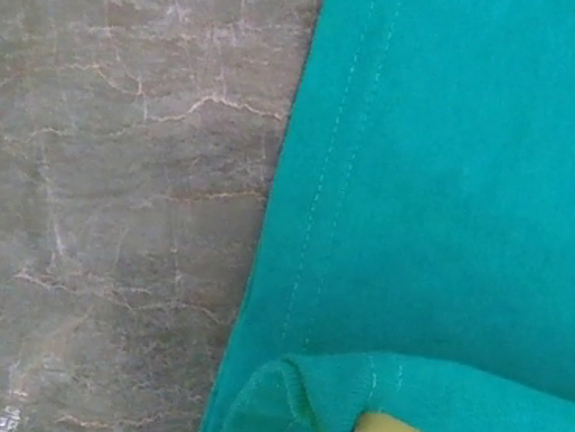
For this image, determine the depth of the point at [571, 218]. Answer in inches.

6.3

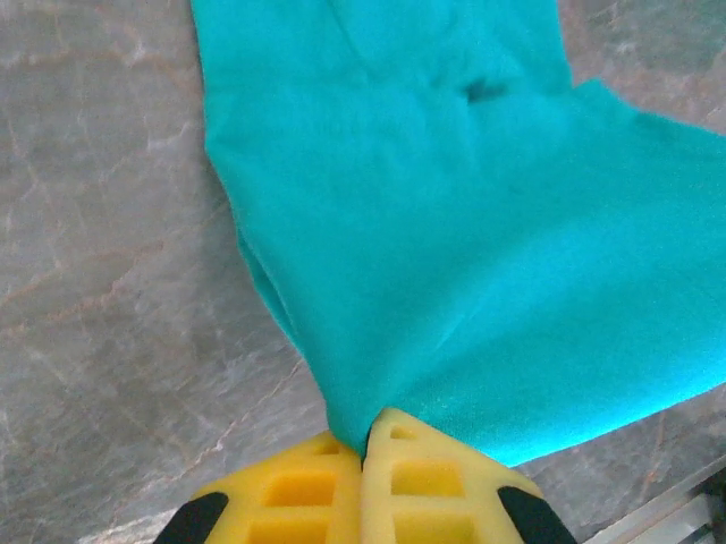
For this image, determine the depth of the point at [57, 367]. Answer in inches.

6.4

